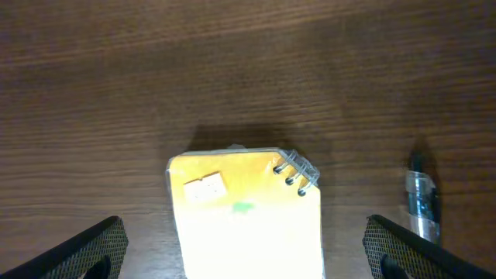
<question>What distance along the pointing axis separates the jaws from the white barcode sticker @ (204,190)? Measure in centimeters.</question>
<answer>Roughly 4 centimeters.</answer>
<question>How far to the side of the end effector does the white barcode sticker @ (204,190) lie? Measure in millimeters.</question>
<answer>23 millimeters to the left, more or less.</answer>
